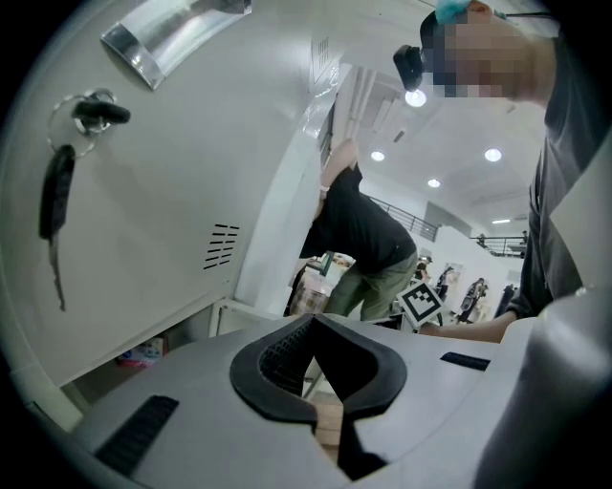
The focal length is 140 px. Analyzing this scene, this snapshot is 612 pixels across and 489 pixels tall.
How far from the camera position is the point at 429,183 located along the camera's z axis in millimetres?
4574

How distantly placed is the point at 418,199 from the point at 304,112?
22.588ft

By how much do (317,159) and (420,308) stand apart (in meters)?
0.392

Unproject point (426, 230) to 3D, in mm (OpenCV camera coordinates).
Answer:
(4919, -577, 5229)

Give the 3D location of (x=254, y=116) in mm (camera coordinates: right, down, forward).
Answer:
(-66, -147, 128)

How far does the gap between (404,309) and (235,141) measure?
326 millimetres

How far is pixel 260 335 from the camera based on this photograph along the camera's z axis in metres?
0.072

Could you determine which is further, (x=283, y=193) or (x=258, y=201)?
(x=283, y=193)

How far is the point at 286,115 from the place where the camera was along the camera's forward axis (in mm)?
193

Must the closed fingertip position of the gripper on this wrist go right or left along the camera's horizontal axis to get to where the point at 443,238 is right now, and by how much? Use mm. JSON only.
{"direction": "right", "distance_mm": 5375}

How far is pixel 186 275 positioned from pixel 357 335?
16.6 cm

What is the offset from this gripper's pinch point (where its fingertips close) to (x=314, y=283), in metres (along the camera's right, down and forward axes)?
(0.015, 0.341, 1.316)

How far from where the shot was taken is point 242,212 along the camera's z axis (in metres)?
0.202

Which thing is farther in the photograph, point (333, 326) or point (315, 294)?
point (315, 294)

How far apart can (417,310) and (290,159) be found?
363 mm

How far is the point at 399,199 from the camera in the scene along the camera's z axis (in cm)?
535.2

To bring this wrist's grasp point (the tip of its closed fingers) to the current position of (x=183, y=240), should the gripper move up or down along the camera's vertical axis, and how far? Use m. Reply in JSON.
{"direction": "up", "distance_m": 0.057}

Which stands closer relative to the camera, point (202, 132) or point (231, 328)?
point (202, 132)

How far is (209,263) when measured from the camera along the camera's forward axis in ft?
0.530

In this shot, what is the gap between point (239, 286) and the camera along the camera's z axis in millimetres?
274

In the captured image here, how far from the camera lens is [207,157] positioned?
0.097 metres

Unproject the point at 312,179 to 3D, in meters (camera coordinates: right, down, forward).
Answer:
(0.001, -0.182, 0.383)

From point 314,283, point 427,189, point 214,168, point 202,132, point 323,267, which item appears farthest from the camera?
point 427,189

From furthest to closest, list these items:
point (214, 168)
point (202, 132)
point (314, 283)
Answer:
point (314, 283)
point (214, 168)
point (202, 132)

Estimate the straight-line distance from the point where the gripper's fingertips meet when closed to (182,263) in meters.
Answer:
0.137

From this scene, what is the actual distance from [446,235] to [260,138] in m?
7.141

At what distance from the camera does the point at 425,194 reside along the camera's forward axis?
5191 mm
